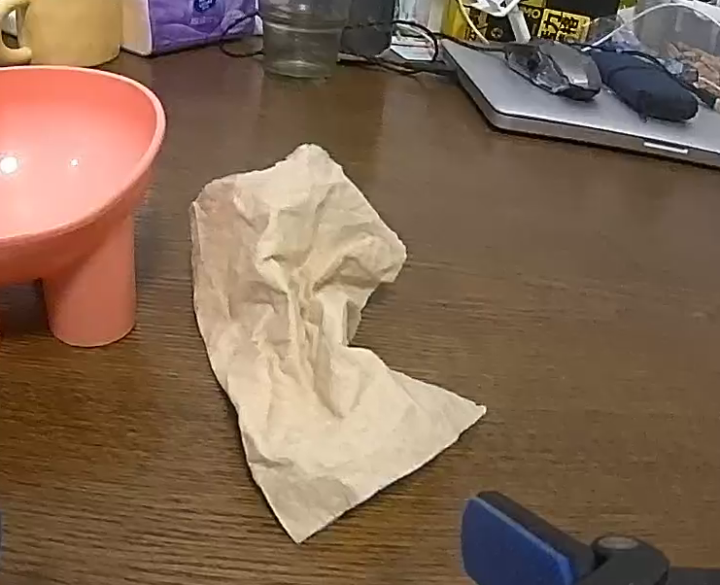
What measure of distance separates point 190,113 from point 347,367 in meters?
0.328

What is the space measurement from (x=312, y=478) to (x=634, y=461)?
137mm

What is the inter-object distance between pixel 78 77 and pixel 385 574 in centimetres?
24.3

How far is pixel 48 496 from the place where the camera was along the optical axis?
21.0 cm

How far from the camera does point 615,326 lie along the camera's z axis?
0.345 metres

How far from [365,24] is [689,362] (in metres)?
0.432

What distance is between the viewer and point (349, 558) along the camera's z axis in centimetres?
21.2

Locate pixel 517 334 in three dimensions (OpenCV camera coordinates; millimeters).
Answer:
(72, 18, 327)

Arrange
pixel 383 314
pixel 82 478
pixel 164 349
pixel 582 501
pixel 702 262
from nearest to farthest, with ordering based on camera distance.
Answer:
pixel 82 478 < pixel 582 501 < pixel 164 349 < pixel 383 314 < pixel 702 262

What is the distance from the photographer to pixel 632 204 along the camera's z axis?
47.8cm

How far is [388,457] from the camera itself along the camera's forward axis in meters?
0.214

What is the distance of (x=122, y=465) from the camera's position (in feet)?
0.743

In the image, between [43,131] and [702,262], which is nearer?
[43,131]

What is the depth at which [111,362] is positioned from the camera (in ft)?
0.877

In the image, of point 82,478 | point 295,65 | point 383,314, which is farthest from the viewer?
point 295,65

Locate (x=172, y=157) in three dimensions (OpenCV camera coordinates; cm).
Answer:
(-11.4, -8.4, 43.4)

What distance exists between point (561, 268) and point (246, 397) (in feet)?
0.700

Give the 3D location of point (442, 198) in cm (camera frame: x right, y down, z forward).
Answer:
(5.0, -5.6, 43.4)

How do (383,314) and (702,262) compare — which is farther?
(702,262)

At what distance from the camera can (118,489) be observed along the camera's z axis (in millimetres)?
218

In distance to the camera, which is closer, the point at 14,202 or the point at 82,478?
the point at 82,478

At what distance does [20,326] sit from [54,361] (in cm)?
2.7

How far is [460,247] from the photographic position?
385 millimetres
